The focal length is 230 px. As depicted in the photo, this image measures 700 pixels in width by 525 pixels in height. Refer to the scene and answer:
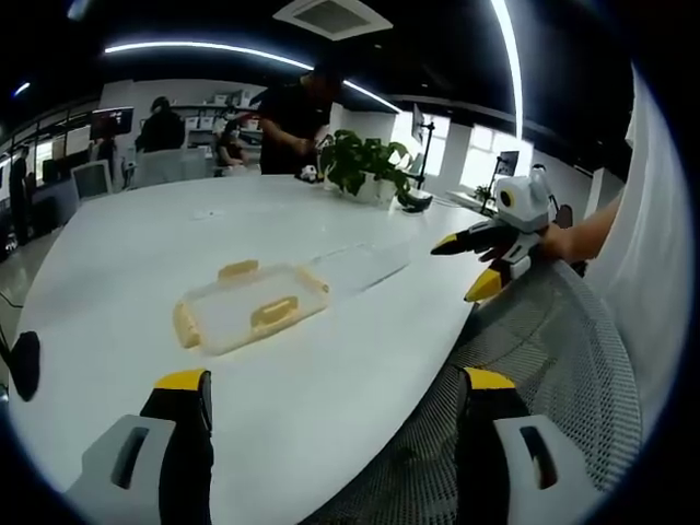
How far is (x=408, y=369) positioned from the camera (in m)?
0.220

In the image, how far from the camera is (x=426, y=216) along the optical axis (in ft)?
3.090

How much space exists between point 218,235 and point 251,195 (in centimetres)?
38.4

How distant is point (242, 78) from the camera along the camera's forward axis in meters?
3.153

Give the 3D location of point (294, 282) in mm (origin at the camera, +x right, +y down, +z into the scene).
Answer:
(-73, 26, 323)

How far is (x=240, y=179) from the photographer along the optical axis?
97.6cm

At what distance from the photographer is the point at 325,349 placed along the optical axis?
0.227 metres

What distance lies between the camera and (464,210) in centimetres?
144.9

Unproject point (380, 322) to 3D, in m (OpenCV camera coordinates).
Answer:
(0.043, 0.072, 0.283)

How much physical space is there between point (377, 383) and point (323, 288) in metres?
0.158

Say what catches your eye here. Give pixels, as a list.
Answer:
- clear plastic food container [249,308]
- white worktop [131,252]

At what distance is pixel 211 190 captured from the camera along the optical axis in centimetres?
73.1

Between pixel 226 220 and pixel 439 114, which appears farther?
pixel 439 114

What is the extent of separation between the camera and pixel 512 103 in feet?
9.806

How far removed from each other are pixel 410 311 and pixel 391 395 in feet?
0.480

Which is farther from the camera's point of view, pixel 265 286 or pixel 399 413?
pixel 265 286

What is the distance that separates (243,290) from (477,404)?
283 mm

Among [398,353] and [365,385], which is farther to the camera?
[398,353]
